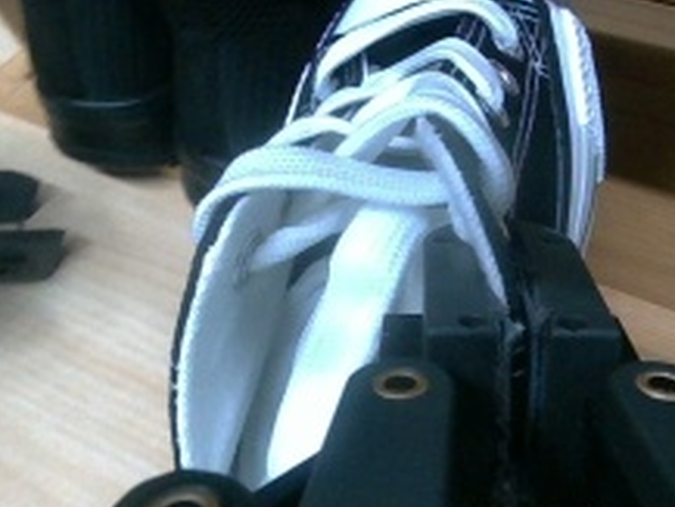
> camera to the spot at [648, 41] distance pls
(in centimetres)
33.5 cm
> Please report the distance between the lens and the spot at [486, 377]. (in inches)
3.1 in
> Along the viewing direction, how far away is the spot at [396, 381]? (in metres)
0.075 m
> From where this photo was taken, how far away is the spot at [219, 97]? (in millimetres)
257 mm
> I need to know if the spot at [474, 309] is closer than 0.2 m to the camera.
yep
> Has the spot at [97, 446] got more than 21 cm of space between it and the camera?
yep
